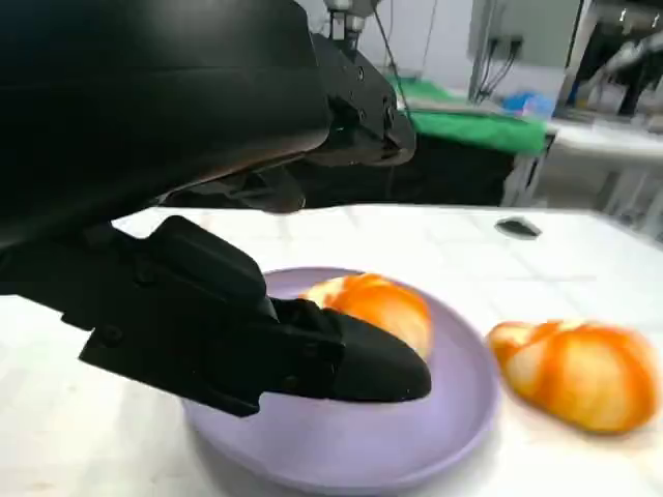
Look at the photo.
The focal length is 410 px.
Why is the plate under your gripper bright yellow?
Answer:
It isn't yellow; it's purple.
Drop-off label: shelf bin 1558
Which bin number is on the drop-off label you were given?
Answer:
The label says bin 1558.
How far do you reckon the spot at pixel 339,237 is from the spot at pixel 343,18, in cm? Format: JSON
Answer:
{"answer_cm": 94.2}
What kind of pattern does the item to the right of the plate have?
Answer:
Orange and cream stripes
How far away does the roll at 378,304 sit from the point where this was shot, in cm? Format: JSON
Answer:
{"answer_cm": 26.7}
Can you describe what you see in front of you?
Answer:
My black gripper is reaching over a purple plate on a white surface, with an orange-and-cream, bread-like item on the plate and a similar one to its right. Behind them is a blurry room with a green cloth, some cables and pale equipment.
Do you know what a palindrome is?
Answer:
A palindrome is a word or phrase that reads the same forwards and backwards, such as 'level'.
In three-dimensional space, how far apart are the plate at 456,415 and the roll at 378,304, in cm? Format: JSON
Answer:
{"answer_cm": 8.1}
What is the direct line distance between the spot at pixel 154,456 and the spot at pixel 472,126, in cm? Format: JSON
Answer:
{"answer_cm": 81.6}
